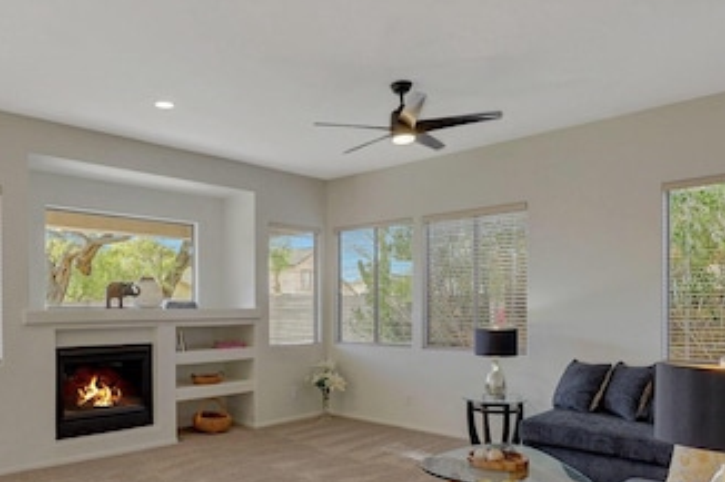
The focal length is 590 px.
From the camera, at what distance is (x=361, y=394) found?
22.9ft

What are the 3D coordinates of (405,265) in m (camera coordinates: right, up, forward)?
(0.43, -0.32, 6.83)

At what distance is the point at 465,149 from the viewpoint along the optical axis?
20.9 feet

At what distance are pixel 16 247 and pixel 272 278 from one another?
298cm

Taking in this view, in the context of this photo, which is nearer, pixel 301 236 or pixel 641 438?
pixel 641 438

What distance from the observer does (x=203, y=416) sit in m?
6.02

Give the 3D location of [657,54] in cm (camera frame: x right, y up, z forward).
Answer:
(178, 112, 416)

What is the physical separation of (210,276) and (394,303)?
2.19 m

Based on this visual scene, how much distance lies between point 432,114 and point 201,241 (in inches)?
124

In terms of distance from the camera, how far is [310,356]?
7.12 metres

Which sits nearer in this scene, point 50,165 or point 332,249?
point 50,165

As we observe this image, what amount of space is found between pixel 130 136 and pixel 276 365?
2.97m

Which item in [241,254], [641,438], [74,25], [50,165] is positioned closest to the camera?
[74,25]

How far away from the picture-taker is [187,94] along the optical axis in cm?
441

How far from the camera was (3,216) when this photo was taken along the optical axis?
4530 millimetres

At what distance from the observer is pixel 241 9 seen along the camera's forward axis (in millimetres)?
3247

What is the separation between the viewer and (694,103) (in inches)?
201

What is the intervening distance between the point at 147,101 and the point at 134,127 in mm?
768

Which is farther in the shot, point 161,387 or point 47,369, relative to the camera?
point 161,387

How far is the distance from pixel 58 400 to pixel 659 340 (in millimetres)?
5007

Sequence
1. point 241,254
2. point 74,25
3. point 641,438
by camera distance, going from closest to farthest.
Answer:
point 74,25 → point 641,438 → point 241,254

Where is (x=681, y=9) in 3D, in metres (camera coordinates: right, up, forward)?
(1.63, 1.18, 3.58)

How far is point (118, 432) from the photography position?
5.11m
